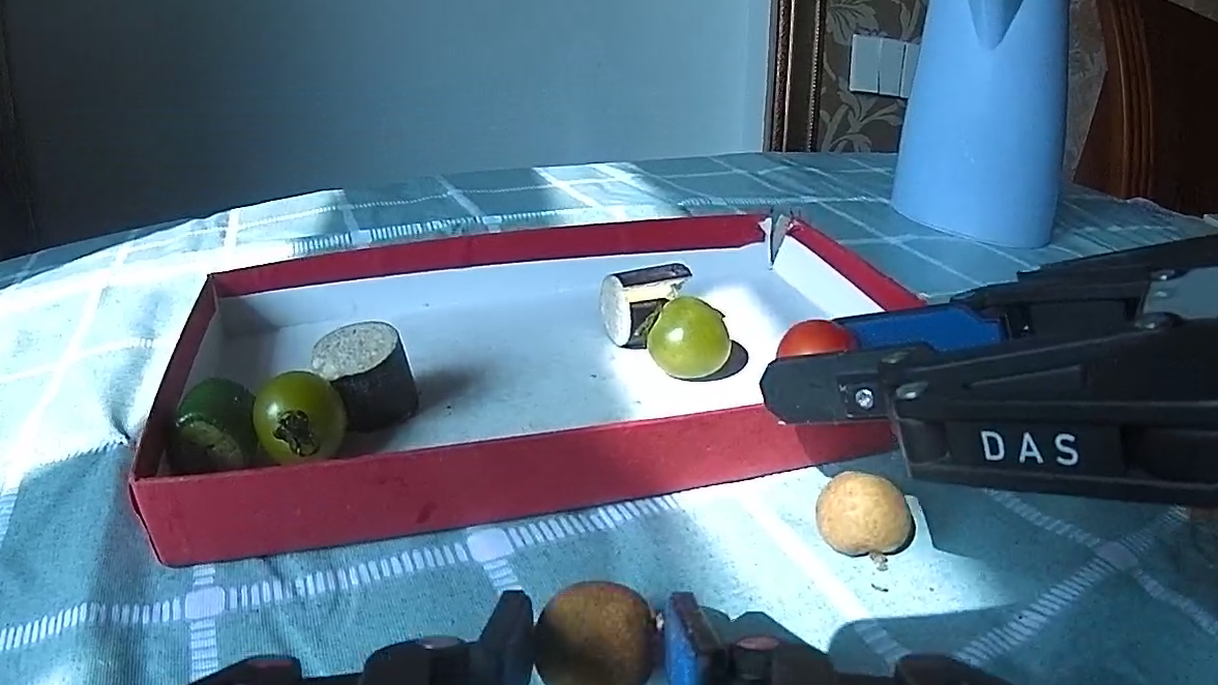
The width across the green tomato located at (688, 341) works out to 3.5 cm.
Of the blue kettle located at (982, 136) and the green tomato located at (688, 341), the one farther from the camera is the blue kettle.
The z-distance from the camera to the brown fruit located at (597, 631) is 14.1 cm.
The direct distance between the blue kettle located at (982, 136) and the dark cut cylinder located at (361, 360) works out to 50.5 cm.
